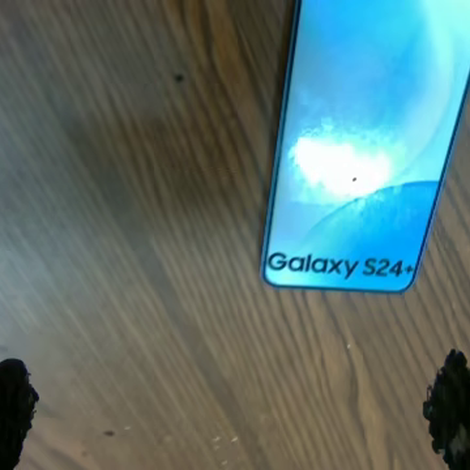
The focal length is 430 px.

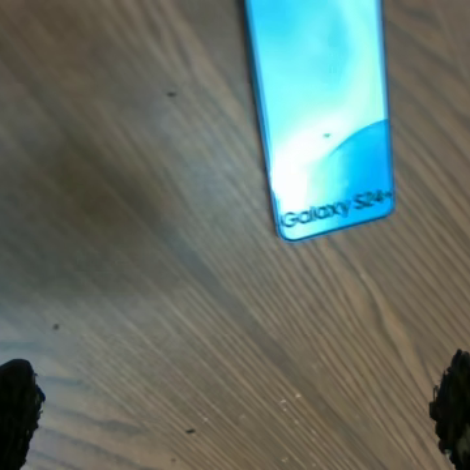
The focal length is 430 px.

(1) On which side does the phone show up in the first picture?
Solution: Right.
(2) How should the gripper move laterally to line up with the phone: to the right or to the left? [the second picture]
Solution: Right.
